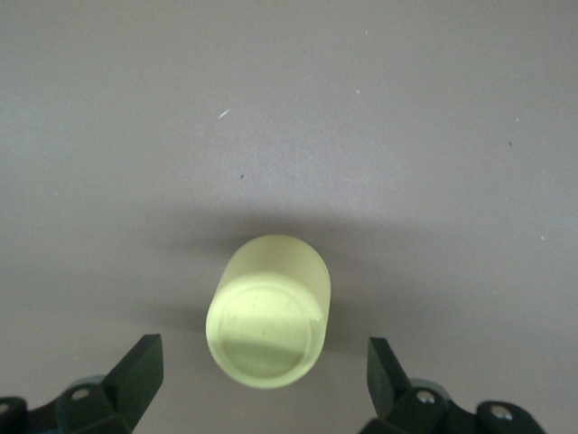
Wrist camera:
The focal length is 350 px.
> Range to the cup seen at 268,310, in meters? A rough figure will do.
0.16 m
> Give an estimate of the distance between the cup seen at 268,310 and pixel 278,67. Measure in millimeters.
161 mm
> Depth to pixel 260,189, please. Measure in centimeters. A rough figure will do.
24 cm
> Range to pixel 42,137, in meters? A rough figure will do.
0.24 m
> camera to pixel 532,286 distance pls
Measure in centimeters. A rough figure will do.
24 cm
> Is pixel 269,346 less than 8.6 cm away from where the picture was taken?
nope
